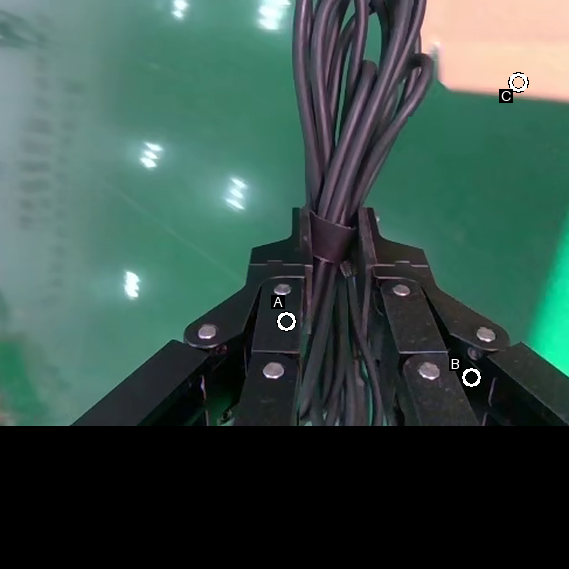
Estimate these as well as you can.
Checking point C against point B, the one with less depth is point B.
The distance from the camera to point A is 110mm.
